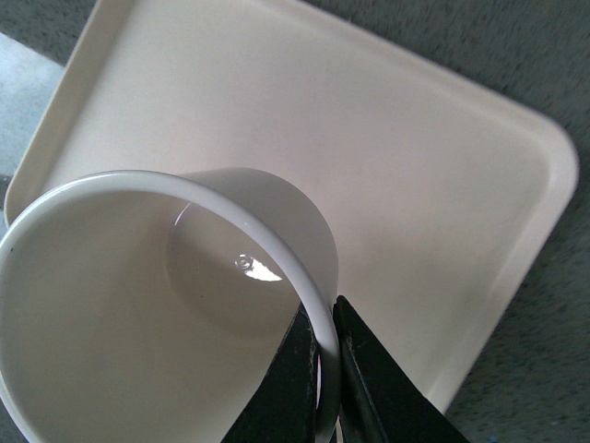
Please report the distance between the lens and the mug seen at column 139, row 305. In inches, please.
5.8 inches
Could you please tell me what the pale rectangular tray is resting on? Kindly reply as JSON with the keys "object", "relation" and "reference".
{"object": "pale rectangular tray", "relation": "on", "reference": "dark speckled surface"}
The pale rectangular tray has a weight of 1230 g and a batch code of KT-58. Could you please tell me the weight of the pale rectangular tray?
The pale rectangular tray weighs 1230 g.
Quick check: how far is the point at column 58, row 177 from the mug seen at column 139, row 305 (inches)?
5.7 inches
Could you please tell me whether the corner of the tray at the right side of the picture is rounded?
Yes, that corner of the tray is rounded.
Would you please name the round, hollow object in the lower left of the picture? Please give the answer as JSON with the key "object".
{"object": "white cup"}
